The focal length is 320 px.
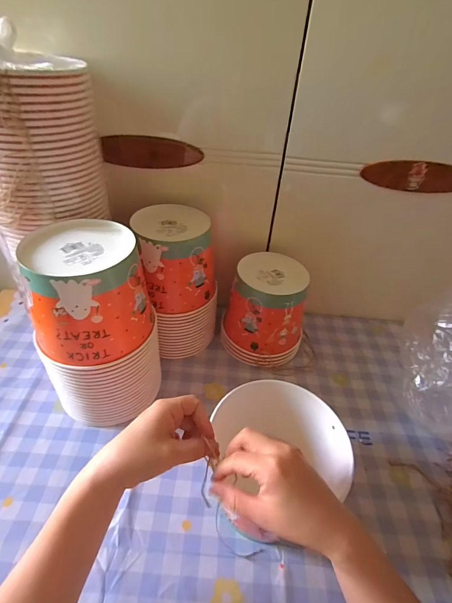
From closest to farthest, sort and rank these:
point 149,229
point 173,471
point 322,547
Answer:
point 322,547
point 173,471
point 149,229

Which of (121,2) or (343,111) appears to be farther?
(343,111)

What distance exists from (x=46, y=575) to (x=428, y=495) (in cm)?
47.7

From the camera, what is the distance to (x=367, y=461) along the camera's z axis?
48.2 centimetres

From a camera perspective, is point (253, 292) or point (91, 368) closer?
point (91, 368)

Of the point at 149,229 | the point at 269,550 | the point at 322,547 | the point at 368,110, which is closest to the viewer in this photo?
the point at 322,547

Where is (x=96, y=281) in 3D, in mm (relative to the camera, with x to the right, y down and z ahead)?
(-141, -21, 348)

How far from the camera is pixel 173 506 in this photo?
1.391ft

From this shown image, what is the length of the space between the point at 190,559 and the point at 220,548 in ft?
0.12

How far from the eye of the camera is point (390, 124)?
699 millimetres

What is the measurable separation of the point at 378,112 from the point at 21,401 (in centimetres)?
89.8

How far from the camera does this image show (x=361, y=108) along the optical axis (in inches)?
28.10

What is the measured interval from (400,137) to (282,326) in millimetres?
510

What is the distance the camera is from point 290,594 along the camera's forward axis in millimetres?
364

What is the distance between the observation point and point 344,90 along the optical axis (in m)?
0.72

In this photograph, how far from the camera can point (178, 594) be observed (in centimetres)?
35.7

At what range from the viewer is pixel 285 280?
56.7 centimetres

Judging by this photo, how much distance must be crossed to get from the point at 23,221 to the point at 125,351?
21.9 centimetres

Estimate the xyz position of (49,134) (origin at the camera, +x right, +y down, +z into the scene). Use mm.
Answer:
(-211, -200, 381)

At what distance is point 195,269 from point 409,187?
0.39m

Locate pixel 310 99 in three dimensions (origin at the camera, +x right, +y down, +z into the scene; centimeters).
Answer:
(19.9, -47.3, 74.5)

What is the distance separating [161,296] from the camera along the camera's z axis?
52.0 cm
